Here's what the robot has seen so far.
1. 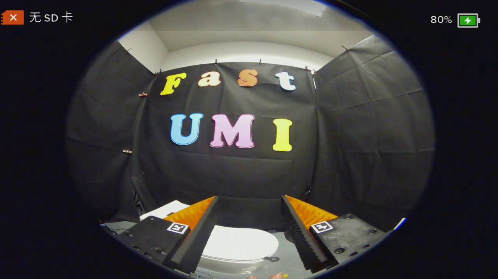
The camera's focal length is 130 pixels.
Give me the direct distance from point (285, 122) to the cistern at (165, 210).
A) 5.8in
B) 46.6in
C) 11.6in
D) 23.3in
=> B
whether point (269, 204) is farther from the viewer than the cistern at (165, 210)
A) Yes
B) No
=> A
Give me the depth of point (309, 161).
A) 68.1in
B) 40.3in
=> B
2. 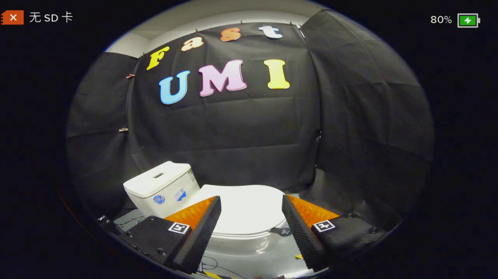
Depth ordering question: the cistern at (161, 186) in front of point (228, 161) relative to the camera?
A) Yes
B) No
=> A
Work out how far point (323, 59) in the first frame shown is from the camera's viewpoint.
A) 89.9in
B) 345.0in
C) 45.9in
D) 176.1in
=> C
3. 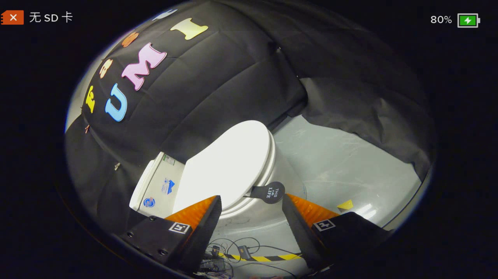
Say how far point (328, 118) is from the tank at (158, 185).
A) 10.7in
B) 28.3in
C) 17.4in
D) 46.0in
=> D
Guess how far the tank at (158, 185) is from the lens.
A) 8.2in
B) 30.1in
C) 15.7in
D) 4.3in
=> C
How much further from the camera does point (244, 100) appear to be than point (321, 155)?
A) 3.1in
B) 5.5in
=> B
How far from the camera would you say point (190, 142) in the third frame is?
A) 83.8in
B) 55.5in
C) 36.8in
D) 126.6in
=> C
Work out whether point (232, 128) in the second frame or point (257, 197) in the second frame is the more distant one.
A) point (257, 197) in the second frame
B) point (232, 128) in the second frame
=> B
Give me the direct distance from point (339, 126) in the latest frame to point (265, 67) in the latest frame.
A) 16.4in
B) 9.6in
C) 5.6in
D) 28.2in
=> D
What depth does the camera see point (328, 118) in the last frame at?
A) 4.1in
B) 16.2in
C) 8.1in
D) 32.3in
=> D
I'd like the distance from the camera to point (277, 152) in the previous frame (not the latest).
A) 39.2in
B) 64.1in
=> A
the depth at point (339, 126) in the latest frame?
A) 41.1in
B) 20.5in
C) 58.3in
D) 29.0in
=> D
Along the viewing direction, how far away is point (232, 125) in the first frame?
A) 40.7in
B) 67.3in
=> A
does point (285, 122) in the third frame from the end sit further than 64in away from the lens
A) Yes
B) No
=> B
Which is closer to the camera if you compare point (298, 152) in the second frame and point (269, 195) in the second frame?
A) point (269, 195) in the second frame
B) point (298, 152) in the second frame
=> A
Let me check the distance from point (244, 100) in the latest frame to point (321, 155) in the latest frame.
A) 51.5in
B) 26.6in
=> B
